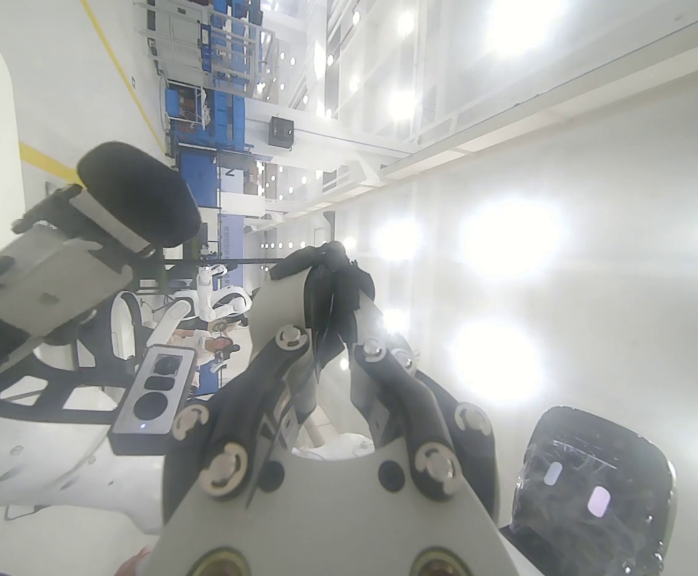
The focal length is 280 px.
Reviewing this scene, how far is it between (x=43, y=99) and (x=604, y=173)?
484.4 centimetres

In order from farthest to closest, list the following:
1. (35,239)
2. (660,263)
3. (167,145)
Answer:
(167,145), (660,263), (35,239)

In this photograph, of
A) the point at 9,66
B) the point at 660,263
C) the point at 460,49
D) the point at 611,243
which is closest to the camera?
the point at 9,66

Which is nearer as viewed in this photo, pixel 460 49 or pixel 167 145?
pixel 460 49

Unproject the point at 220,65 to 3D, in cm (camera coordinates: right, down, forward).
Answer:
(-201.7, -347.5, 412.8)

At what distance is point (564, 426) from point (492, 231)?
13.408 ft

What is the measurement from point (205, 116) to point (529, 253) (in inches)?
215.33

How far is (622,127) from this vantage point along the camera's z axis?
292.8cm

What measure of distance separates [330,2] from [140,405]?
7.760 metres

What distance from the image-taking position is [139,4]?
3150 mm

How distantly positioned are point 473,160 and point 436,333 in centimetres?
278.7

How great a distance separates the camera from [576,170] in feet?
10.674

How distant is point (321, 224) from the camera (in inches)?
272.23

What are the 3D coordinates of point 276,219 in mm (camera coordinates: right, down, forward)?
(-1810, -1722, 6752)

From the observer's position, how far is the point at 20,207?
46.6 cm

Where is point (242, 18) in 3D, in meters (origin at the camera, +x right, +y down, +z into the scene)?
(-1.662, -4.173, 4.077)

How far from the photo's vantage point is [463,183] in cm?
438.5

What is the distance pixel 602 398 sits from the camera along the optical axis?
3.170 meters

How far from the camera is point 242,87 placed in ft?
14.751

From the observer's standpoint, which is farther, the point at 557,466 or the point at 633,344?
the point at 633,344

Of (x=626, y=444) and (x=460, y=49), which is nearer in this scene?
(x=626, y=444)

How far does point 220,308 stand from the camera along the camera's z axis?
2.379 metres

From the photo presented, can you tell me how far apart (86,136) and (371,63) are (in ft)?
17.114
